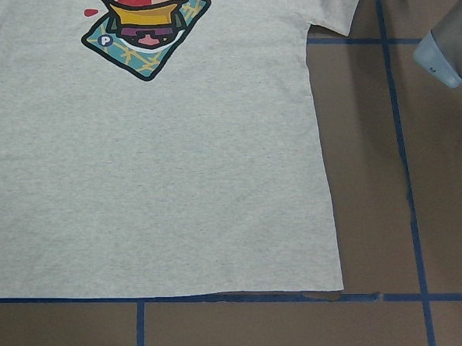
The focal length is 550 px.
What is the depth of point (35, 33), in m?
0.897
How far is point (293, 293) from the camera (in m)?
0.762
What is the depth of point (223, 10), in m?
0.917
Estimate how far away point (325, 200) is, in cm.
80.0
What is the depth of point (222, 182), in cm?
81.6
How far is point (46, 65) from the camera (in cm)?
88.1
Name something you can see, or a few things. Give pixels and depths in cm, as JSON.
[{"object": "grey cartoon print t-shirt", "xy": [145, 121], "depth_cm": 84.7}]
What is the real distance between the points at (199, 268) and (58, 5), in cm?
48.1
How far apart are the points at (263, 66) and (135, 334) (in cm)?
44.8
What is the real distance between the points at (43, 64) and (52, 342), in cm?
41.6
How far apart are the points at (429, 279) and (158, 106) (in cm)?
46.1
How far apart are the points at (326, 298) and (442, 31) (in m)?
0.395
